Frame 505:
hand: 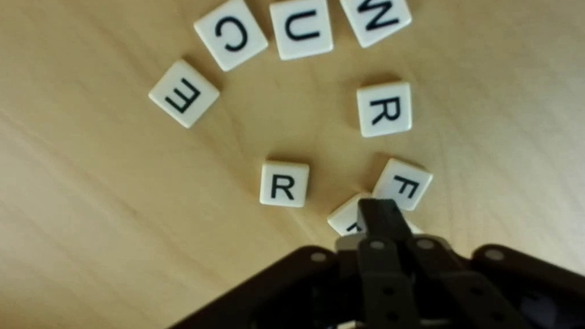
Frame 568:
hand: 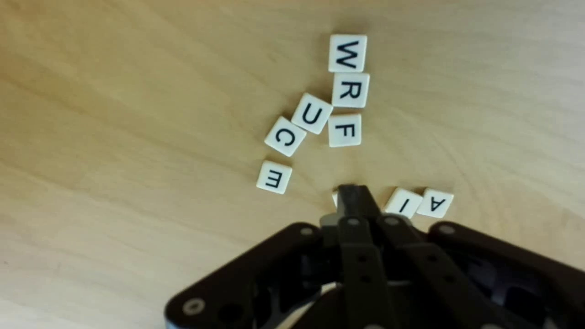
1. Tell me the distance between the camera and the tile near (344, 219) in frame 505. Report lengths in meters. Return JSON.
{"value_m": 0.176}
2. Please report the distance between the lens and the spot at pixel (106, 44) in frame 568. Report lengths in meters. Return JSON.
{"value_m": 0.176}
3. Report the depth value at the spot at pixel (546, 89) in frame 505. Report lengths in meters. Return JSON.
{"value_m": 0.156}
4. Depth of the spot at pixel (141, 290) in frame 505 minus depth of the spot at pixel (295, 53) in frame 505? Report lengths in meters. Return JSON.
{"value_m": 0.049}
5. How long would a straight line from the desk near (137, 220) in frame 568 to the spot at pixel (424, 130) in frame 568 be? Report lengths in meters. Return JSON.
{"value_m": 0.192}
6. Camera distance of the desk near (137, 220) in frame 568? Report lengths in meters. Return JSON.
{"value_m": 0.224}
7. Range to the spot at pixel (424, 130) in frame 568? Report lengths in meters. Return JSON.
{"value_m": 0.198}
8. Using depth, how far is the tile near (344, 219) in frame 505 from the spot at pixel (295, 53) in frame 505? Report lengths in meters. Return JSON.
{"value_m": 0.071}
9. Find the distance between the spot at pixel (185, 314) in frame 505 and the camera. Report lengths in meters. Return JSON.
{"value_m": 0.201}
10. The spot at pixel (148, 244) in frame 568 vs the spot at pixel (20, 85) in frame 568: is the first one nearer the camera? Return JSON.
{"value": false}
